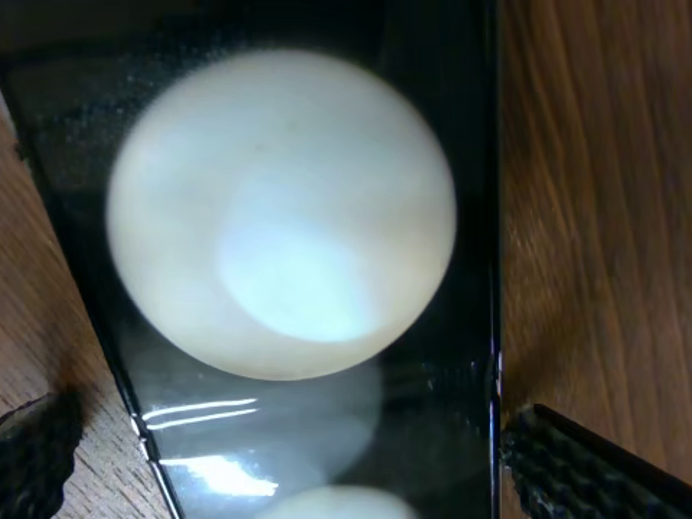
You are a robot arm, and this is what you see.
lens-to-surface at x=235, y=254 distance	3.2 in
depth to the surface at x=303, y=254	3.3 in
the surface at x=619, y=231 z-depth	3.9 in
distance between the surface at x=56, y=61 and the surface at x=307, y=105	1.5 in
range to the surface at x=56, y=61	2.6 in
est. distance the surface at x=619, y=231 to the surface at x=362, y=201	2.2 in
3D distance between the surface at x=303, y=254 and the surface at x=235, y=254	0.5 in
